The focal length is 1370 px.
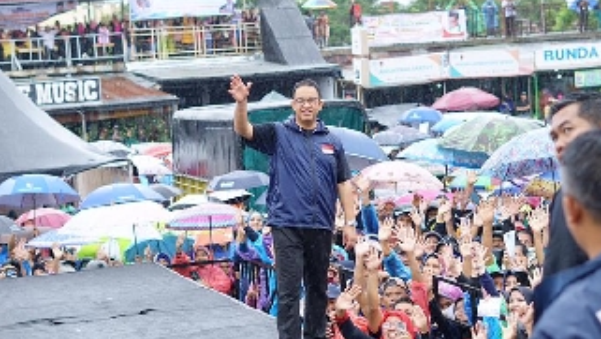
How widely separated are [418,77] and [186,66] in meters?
6.74

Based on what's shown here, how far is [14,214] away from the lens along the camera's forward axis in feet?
60.4

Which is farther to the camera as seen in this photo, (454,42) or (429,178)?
(454,42)

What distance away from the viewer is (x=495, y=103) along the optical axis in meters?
30.7

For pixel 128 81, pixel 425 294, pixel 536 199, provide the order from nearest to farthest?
pixel 425 294, pixel 536 199, pixel 128 81

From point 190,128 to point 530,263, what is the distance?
44.7ft

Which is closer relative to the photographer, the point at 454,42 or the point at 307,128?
the point at 307,128

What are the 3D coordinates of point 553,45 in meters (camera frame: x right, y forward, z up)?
(6.53, 35.51, 3.19)

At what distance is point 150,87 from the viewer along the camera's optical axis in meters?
34.8

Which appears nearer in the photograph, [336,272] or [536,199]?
[336,272]

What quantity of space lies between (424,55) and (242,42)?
6.17m

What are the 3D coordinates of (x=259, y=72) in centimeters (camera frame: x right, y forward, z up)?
(-104, 3449, 244)

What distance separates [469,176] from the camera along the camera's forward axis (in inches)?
577

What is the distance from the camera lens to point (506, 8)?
37069 millimetres

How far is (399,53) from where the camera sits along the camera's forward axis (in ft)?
117

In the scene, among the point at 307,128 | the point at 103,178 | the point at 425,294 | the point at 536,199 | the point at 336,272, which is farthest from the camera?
the point at 103,178

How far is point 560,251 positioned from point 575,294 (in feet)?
2.32

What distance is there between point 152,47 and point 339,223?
87.4 ft

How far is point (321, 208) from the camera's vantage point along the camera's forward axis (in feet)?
22.4

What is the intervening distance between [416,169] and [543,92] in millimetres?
20406

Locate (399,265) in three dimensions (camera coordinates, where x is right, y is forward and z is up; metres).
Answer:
(0.71, 9.83, -0.69)

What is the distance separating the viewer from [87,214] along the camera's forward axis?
42.5 feet

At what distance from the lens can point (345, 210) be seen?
6923 mm
